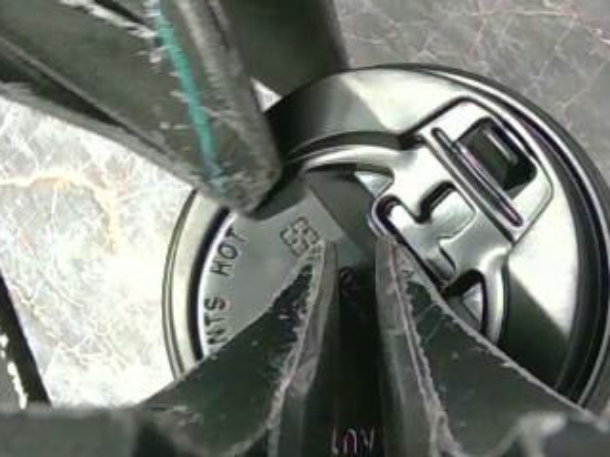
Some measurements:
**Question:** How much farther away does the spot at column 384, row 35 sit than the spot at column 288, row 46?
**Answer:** 3.4 in

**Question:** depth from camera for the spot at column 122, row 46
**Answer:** 5.6 in

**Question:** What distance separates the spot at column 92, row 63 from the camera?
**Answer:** 5.8 in

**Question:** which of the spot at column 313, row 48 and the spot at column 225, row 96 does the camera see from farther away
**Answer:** the spot at column 313, row 48

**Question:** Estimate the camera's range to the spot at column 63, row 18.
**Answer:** 5.6 in

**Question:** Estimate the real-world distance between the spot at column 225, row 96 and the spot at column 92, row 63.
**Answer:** 1.0 in

